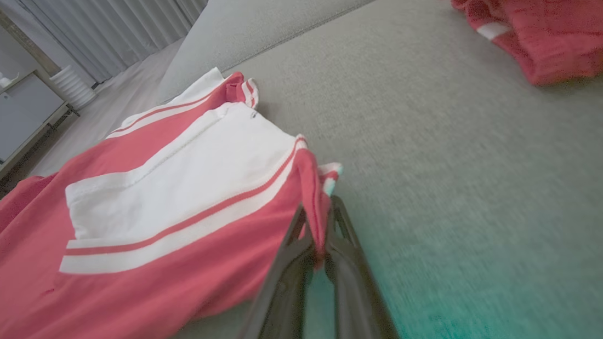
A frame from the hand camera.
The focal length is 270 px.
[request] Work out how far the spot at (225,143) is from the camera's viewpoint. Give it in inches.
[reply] I'd estimate 7.2 in.
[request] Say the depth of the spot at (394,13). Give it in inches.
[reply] The depth is 10.6 in.
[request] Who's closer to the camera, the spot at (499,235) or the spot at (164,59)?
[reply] The spot at (499,235).
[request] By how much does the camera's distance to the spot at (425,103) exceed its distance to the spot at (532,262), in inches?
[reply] by 2.7 in
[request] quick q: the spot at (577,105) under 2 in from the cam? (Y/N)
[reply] N
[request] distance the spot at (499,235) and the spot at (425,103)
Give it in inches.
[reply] About 3.4 in apart.
